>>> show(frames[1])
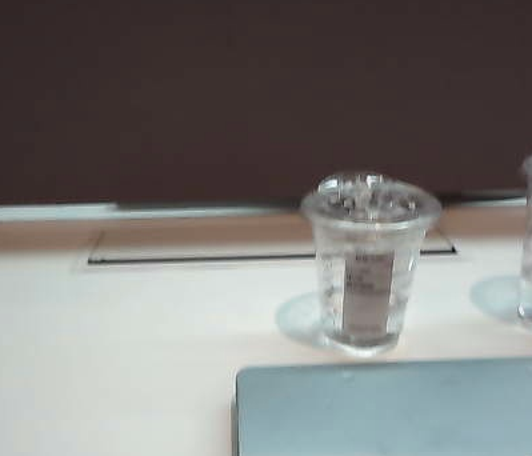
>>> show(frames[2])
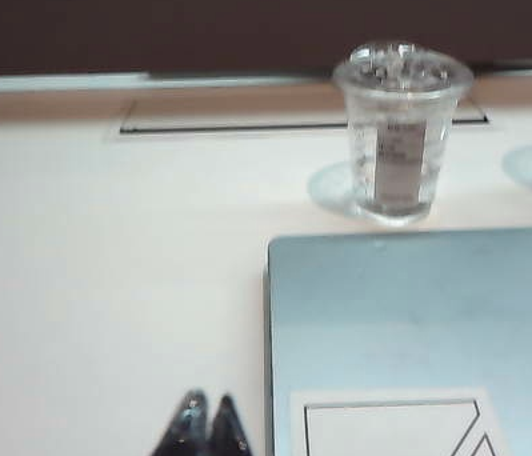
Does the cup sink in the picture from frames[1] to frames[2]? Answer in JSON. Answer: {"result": "no"}
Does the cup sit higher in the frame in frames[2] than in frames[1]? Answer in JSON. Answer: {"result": "yes"}
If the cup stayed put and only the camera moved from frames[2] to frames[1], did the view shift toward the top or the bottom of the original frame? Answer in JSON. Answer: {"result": "the top"}
